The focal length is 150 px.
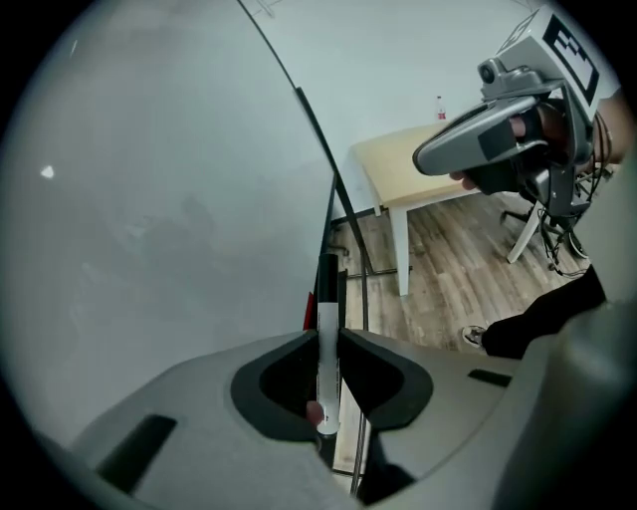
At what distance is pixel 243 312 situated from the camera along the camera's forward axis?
0.337ft

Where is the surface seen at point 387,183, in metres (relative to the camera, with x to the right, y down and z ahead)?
(0.231, -0.249, 0.475)

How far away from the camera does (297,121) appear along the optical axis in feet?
0.894

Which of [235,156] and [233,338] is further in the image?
[235,156]

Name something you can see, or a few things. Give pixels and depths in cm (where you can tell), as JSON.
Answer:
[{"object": "whiteboard marker", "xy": [325, 328], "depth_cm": 10.7}, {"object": "black ledge", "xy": [344, 283]}]

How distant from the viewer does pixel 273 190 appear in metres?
0.164

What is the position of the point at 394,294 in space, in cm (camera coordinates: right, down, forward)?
(49.4, 27.0, 94.4)

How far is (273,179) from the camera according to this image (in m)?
0.167

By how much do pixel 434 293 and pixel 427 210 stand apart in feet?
2.779

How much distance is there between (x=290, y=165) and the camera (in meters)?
0.212

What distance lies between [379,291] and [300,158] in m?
0.979

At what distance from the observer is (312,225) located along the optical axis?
0.820 feet

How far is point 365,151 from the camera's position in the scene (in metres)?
0.796

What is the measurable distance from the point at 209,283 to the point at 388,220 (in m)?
1.522

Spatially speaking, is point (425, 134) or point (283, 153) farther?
point (425, 134)

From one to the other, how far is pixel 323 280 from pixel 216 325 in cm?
8.2

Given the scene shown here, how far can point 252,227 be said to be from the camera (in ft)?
0.417

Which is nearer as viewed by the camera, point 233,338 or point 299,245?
point 233,338
